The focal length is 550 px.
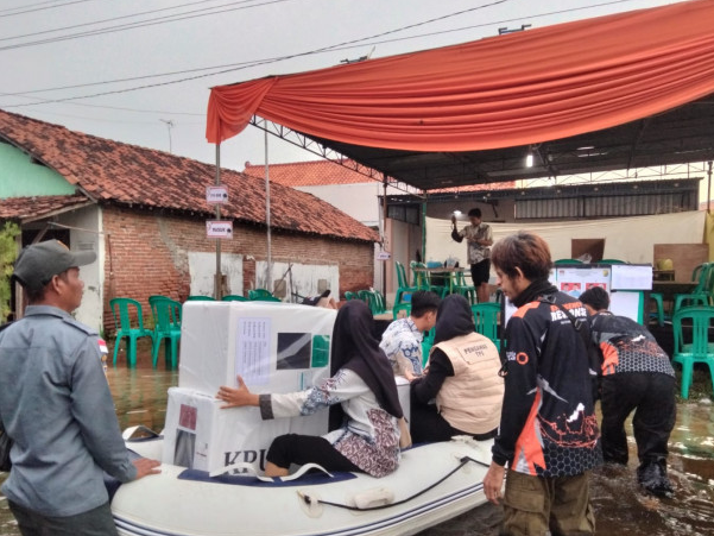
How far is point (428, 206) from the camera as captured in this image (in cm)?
1914

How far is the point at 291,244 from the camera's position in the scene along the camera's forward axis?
16.6 metres

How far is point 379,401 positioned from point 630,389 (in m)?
1.96

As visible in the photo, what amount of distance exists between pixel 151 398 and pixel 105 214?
5838 mm

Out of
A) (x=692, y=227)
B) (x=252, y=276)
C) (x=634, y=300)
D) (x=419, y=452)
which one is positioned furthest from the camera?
(x=252, y=276)

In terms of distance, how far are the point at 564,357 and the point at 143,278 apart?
435 inches

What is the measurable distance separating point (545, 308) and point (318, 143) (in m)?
7.52

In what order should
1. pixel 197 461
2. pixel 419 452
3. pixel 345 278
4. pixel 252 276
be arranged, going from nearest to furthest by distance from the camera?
pixel 197 461 < pixel 419 452 < pixel 252 276 < pixel 345 278

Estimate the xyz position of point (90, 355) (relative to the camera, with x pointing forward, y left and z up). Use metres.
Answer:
(2.03, 1.00, -0.33)

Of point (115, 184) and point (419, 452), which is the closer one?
point (419, 452)

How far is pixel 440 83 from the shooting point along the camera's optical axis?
4606 millimetres

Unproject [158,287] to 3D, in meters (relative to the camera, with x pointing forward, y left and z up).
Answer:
(12.17, 4.46, -0.43)

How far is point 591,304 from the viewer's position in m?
4.18

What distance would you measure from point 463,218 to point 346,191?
7246 millimetres

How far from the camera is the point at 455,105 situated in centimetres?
458

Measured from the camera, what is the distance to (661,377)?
12.1 feet

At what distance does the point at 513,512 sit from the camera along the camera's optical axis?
2.24 m

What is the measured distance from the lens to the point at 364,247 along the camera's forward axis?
2141 cm

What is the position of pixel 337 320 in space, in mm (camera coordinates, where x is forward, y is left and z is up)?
(2859, 100, -275)

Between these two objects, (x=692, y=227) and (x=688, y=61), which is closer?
(x=688, y=61)

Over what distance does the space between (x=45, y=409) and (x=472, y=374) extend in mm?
2379

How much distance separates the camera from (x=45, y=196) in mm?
11401

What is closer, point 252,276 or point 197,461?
point 197,461
